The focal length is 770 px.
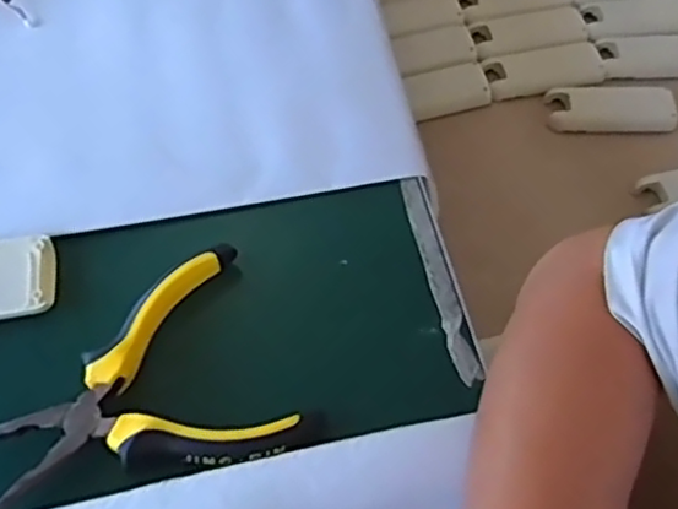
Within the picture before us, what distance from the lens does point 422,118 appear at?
631mm

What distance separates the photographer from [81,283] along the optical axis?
0.405 meters

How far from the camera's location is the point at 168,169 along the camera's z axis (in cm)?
43.9

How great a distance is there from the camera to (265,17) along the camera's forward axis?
49.7 cm

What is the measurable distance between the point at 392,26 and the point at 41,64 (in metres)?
0.308

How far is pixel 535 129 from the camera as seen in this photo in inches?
24.25

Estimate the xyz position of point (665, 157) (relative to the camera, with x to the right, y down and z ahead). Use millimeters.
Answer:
(264, -78, 596)

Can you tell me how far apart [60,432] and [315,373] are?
114mm

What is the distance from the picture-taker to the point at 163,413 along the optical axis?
355mm

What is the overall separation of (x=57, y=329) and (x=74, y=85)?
157 mm

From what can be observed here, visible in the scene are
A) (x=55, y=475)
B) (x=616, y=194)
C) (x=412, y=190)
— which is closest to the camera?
(x=55, y=475)

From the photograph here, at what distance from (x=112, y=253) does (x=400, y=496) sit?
19.8cm

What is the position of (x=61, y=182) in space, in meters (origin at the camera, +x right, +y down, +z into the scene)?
(-0.150, -0.040, 0.431)

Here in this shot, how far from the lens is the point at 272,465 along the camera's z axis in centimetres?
33.1

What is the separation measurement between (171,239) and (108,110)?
0.309ft

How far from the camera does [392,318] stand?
1.294 feet

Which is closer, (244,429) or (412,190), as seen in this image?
(244,429)

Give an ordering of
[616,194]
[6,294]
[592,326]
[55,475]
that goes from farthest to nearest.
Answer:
[616,194]
[6,294]
[55,475]
[592,326]

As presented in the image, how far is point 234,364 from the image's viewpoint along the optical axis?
0.377 meters

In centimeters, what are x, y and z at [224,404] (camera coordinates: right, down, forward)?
(-5.1, 6.8, 36.1)

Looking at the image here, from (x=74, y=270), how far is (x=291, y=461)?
16.0 centimetres

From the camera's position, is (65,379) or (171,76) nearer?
(65,379)

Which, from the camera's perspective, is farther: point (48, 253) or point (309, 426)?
point (48, 253)
